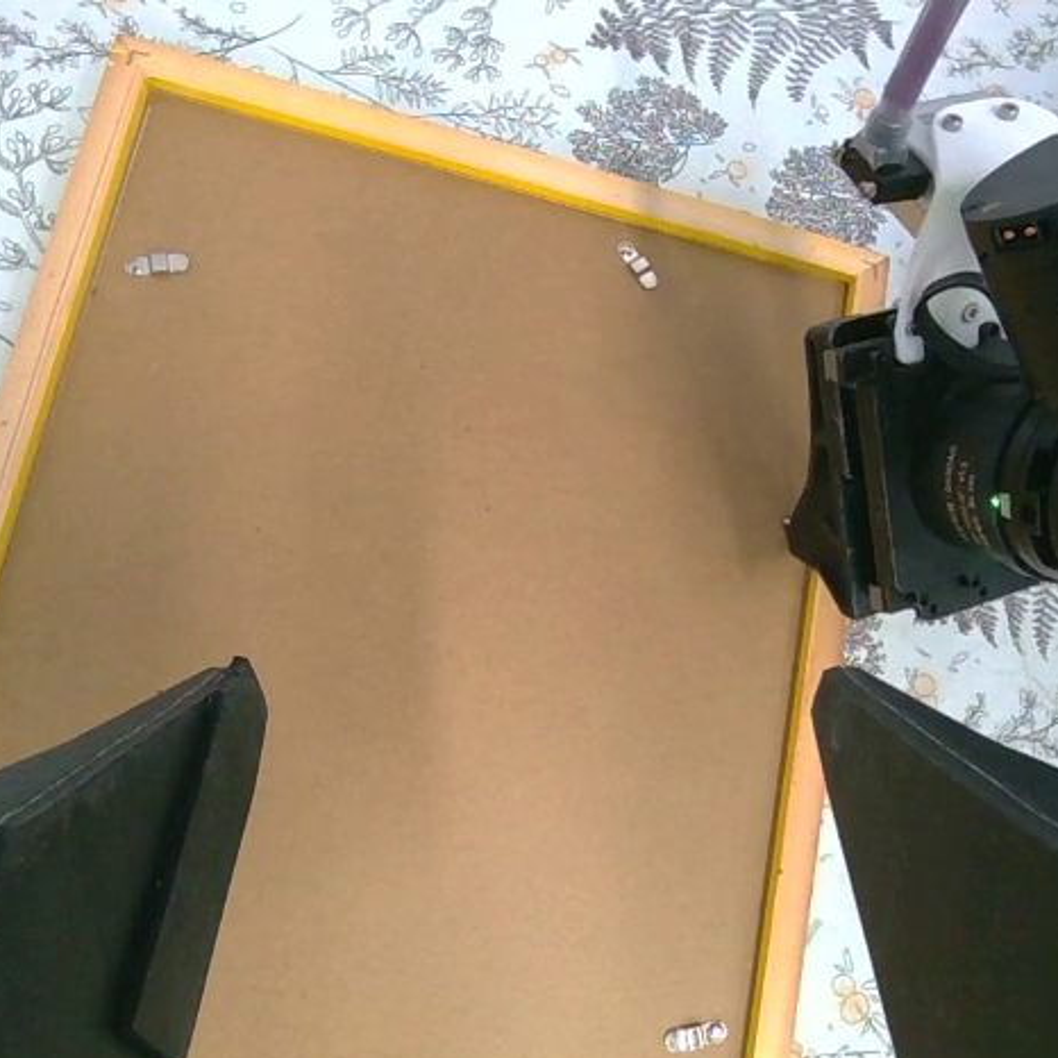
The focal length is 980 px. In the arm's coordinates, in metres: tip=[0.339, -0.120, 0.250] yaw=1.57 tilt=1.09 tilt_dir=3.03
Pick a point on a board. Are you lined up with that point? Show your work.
Board: pixel (448, 568)
Where the gripper would land if it went straight down: (420, 726)
Offset right in the picture ≈ 0.010 m
Offset up in the picture ≈ 0.062 m
Picture right, in the arm's axes = (cos(yaw), sin(yaw)) = (cos(1.57), sin(1.57)) = (0.001, 1.000)
Picture up, in the arm's axes = (-sin(yaw), cos(yaw)) = (-1.000, 0.001)
Move = offset right × picture right + offset up × picture up = 0.010 × (0.001, 1.000) + 0.062 × (-1.000, 0.001) = (-0.062, 0.010) m
New position = tip + move = (0.339, -0.120) + (-0.062, 0.010) = (0.277, -0.110) m
Distance to move = √((-0.062)² + 0.010²) = 0.063 m
Lined up (within 0.02 m)? 0.063 ≥ 0.02, so no
